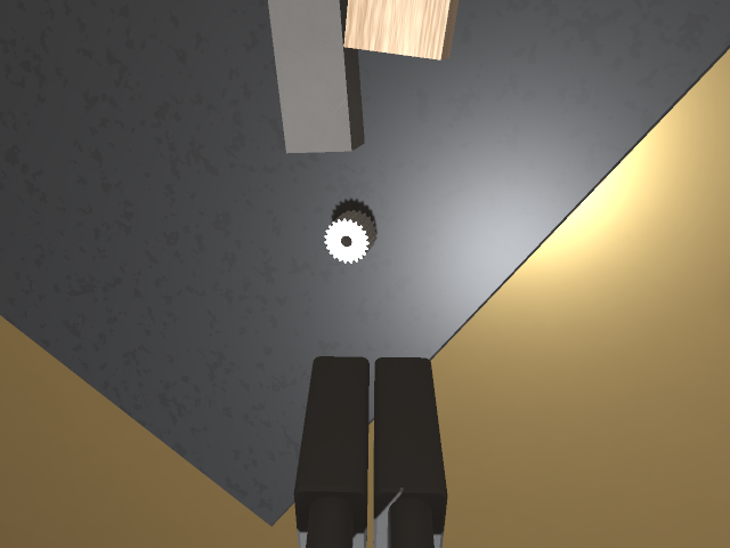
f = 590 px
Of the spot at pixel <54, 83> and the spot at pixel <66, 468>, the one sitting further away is the spot at pixel <66, 468>.
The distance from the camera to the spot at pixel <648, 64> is 12.8 in.
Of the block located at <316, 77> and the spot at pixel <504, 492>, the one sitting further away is the spot at pixel <504, 492>.
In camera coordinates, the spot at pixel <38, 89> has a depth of 17.2 in.
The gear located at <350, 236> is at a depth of 15.2 in.
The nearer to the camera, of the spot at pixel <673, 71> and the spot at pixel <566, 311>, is the spot at pixel <673, 71>.
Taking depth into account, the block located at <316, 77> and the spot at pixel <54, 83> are 8.5 in apart.
